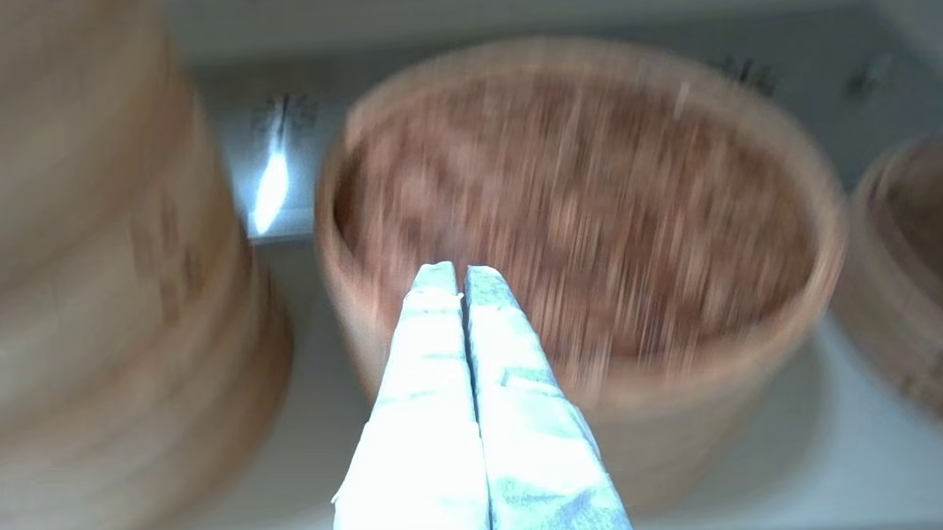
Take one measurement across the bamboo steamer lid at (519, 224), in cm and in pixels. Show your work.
Physical size ≈ 25.7 cm
Endpoints: (335, 146), (798, 344)
Size in the image = √((798 − 335)² + (344 − 146)²) = 504 px
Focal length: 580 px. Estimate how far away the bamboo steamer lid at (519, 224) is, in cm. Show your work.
Depth = focal length × physical size ÷ size in the image = 580 × 25.7 ÷ 504 = 29.6 cm
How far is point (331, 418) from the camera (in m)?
0.418
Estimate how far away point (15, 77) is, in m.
0.197
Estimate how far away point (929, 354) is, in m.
0.357
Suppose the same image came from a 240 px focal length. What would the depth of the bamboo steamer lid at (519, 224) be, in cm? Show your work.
Depth = focal length × physical size ÷ size in the image = 240 × 25.7 ÷ 504 = 12.2 cm
